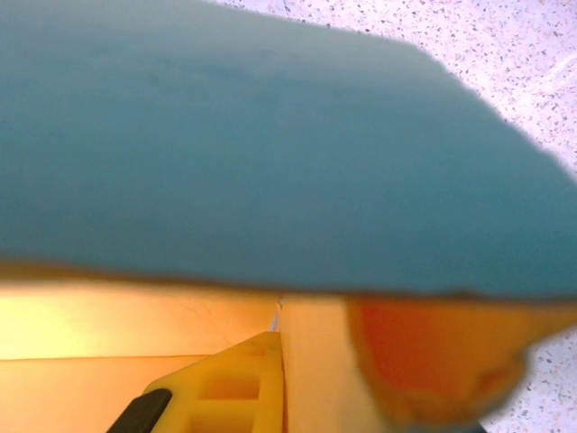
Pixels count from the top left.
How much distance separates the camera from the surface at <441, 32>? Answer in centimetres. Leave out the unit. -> 22.7
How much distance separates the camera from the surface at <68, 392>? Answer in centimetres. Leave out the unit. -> 13.0
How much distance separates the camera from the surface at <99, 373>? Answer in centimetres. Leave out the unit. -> 13.4
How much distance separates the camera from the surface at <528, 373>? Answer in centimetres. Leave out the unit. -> 19.2
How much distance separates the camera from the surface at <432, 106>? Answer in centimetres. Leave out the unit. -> 21.4
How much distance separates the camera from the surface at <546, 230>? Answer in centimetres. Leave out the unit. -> 20.9
